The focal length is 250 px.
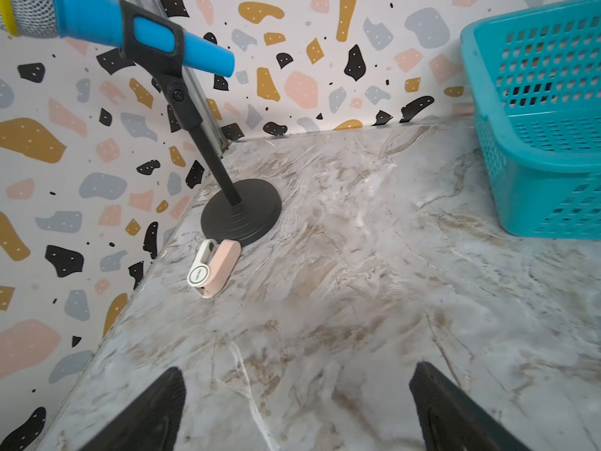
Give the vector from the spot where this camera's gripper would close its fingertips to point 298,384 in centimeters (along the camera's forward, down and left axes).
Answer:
(11.0, 6.7, 0.0)

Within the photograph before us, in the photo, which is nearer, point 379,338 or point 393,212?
point 379,338

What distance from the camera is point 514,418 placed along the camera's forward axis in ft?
0.532

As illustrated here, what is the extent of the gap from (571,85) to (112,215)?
0.601m

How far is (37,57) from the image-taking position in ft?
0.923

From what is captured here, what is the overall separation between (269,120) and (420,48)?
0.863 ft

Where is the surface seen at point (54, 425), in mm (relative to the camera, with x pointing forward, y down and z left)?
(225, 175, 231)

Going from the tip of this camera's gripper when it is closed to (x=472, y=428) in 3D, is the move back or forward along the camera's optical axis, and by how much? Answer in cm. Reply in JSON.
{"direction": "back", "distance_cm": 3.0}

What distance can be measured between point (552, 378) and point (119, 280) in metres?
0.470

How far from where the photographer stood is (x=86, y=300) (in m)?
0.315

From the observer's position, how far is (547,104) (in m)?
0.327

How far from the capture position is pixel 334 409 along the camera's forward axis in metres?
0.186

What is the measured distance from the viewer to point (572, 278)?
210 mm

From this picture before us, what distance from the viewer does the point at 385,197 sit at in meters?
0.313

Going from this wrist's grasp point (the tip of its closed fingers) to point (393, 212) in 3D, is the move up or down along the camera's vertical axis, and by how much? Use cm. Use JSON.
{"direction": "up", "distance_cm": 6.8}

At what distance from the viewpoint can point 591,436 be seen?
0.491 ft

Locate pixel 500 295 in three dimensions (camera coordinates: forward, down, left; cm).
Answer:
(21.2, 5.6, -16.8)

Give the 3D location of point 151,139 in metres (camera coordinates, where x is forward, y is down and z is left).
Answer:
(0.409, -0.128, 0.240)

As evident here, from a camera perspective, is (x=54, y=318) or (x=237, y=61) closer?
(x=54, y=318)

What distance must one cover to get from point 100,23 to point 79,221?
0.224 m

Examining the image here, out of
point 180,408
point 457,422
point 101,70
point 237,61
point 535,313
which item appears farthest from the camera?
point 237,61

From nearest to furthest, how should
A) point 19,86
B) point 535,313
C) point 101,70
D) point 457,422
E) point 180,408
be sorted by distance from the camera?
1. point 457,422
2. point 180,408
3. point 535,313
4. point 19,86
5. point 101,70

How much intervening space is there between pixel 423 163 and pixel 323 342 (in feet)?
0.819

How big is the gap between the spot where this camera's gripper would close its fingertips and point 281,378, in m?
0.135

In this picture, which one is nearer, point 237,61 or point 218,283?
point 218,283

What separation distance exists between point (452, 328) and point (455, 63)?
13.61 inches

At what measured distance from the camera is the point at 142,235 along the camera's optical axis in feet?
1.279
